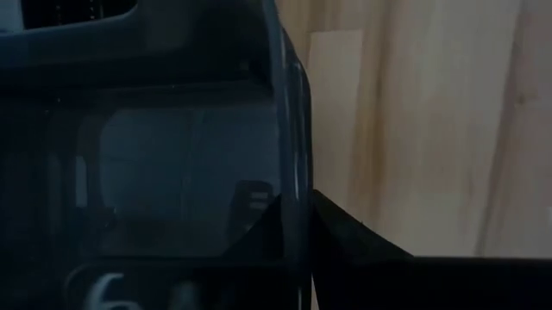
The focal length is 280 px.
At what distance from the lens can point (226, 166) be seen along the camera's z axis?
18.5cm

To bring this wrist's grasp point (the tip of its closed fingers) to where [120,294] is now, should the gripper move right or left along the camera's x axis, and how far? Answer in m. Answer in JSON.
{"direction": "left", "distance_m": 0.029}

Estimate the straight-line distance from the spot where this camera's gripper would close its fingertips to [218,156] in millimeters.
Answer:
93

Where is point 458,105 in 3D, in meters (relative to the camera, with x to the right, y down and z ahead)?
(0.124, -0.036, 0.191)

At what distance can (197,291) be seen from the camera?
0.111 feet

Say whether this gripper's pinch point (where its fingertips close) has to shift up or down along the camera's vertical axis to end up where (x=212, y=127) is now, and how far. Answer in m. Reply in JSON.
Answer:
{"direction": "up", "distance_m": 0.039}

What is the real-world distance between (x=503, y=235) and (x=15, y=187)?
0.336m

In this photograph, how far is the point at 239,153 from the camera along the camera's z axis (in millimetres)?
183

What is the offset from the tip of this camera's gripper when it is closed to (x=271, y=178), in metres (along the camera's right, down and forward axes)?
(-0.015, -0.006, 0.072)

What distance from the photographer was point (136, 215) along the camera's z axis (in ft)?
0.645

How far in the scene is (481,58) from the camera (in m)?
0.183

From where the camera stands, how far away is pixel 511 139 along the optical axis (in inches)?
7.06

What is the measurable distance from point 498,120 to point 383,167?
79 mm

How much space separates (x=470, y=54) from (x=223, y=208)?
0.196 m

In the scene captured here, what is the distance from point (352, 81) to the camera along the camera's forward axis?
0.221m

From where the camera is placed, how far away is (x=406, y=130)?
20.6 cm

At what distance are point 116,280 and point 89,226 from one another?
0.210m

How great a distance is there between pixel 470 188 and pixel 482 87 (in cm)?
6.8

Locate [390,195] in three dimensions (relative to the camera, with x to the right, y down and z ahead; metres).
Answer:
(0.086, 0.029, 0.214)

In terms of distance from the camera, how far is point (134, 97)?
0.623 feet

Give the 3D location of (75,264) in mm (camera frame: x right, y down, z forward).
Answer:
(-150, 79, 205)

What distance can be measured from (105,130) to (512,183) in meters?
0.278
